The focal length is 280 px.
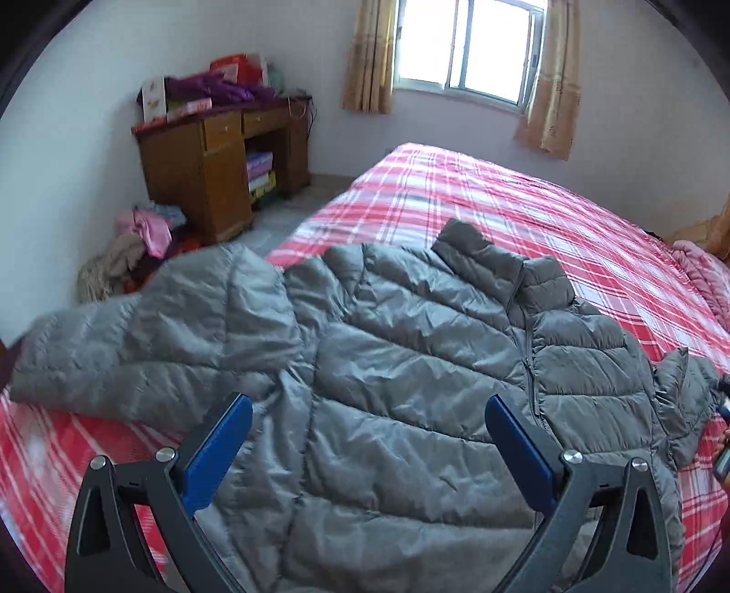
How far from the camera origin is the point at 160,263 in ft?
3.436

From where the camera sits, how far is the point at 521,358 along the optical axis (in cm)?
22.8

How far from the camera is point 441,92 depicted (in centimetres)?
138.5

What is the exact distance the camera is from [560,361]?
0.229 meters

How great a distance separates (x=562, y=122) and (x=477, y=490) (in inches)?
80.30

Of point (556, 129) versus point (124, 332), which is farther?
point (556, 129)

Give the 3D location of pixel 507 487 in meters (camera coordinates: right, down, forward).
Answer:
(0.090, 0.110, 0.140)

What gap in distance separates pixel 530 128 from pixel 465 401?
1.959m

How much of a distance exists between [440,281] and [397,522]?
225 mm

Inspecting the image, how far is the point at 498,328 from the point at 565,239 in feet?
1.447

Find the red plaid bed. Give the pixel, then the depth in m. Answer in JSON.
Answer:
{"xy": [524, 200], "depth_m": 0.649}

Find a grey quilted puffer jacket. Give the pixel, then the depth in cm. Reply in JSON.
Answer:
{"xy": [410, 365], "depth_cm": 20.7}

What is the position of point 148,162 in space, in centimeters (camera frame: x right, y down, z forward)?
(-116.0, -81.9, 100.1)

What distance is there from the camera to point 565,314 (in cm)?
27.7

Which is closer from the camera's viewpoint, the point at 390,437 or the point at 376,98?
the point at 390,437

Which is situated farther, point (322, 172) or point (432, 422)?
point (322, 172)

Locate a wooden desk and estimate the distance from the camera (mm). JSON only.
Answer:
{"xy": [214, 164], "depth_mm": 1032}

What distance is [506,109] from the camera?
132.8 centimetres

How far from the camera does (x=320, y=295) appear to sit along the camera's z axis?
246 millimetres

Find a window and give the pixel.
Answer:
(465, 46)

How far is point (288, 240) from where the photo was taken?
380 mm
